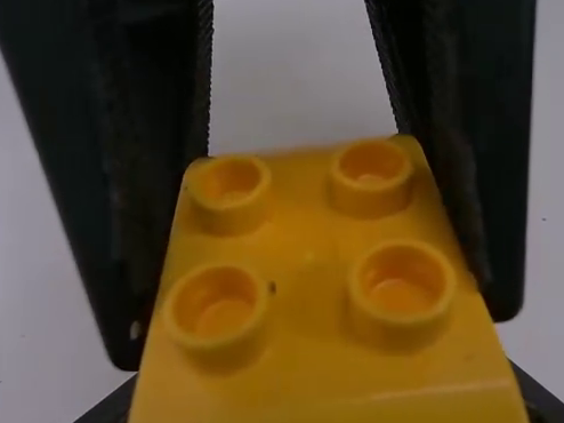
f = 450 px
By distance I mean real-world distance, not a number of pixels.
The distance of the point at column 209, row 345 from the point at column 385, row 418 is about 0.016 metres.
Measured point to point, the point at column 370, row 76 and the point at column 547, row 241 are 0.094 metres apart.
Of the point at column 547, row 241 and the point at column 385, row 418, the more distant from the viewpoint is the point at column 547, row 241.
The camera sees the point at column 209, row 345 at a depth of 0.041 metres.
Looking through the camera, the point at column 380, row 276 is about 0.046 metres away.
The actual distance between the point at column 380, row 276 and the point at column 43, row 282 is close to 0.108 metres.
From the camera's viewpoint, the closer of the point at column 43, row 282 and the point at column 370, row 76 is the point at column 43, row 282.
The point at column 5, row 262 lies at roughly 0.130 metres from the camera.
